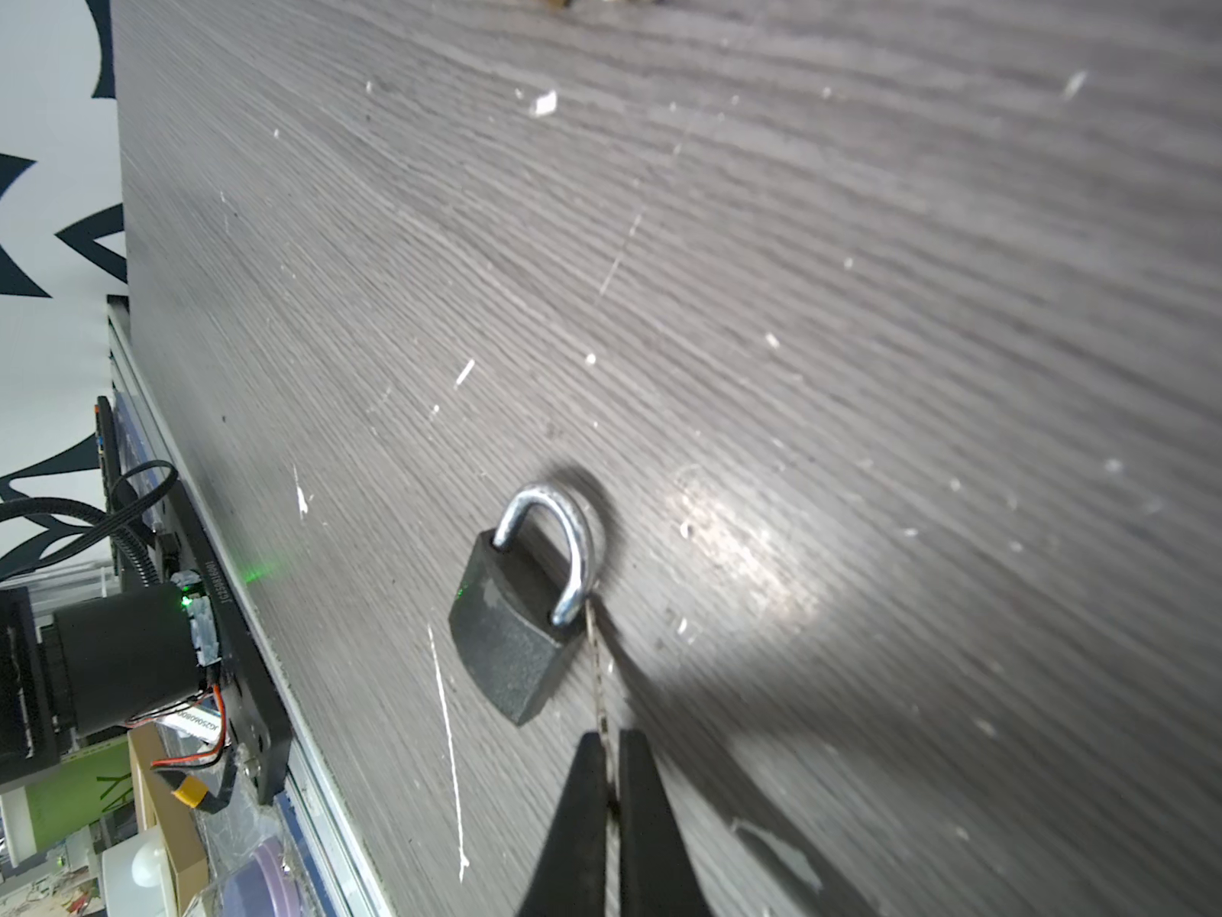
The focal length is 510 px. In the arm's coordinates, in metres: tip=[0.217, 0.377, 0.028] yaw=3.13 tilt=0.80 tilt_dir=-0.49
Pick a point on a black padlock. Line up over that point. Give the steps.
Black padlock: at (516, 619)
Going straight down, the gripper lands at: (648, 724)
Gap right in the image ≈ -0.024 m
Gap up in the image ≈ 0.019 m
Image right, in the arm's axes = (cos(yaw), sin(yaw)) = (cos(3.13), sin(3.13)) = (-1.000, 0.012)
Image up, in the arm's axes = (-sin(yaw), cos(yaw)) = (-0.012, -1.000)
Move = gap right · image right + gap up · image up = -0.024 · (-1.000, 0.012) + 0.019 · (-0.012, -1.000) = (0.024, -0.019) m
Goal = tip + move = (0.217, 0.377) + (0.024, -0.019) = (0.241, 0.358) m
Distance to move = √(0.024² + (-0.019)²) = 0.031 m
Lined up before moving (within 0.02 m)? 0.031 ≥ 0.02, so no
